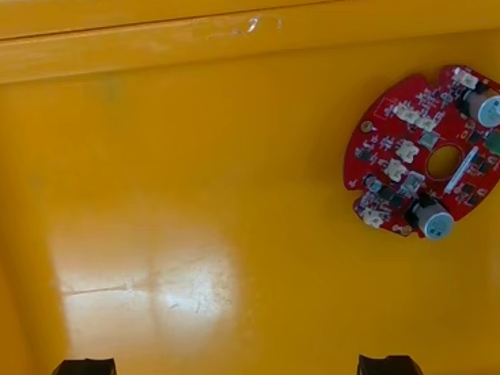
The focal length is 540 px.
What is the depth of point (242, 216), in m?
0.282
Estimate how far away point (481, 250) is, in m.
0.296
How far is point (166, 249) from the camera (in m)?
0.287
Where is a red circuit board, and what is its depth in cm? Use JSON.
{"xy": [438, 113], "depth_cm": 25.3}
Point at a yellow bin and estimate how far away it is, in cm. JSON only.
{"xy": [158, 7], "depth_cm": 18.1}
